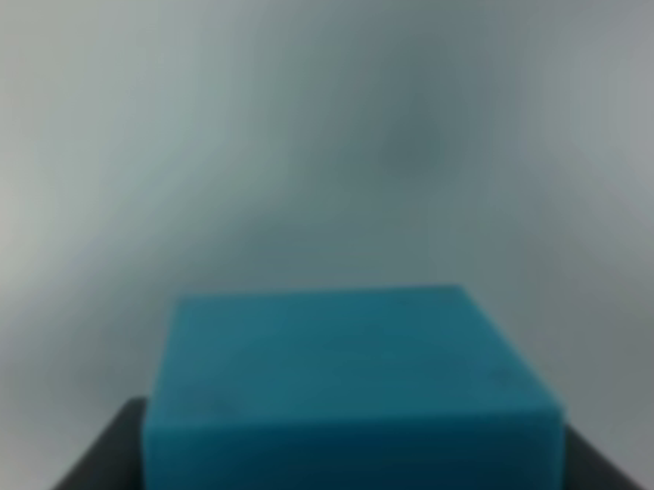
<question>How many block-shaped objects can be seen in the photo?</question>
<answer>There is one block-shaped object.</answer>
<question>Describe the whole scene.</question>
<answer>A teal-blue, block-shaped object fills the lower middle of the view, with dark shapes on either side of it at the bottom edge. Behind it is a plain, blurry grey background with soft lighter and darker patches.</answer>
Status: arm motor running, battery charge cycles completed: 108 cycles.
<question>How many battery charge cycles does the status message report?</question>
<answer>The status message reports 108 cycles.</answer>
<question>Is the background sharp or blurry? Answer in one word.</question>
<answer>Blurry</answer>
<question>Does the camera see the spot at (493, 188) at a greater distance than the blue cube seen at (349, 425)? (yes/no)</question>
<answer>yes</answer>
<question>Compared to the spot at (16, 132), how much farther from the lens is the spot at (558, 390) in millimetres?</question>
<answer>31 mm</answer>
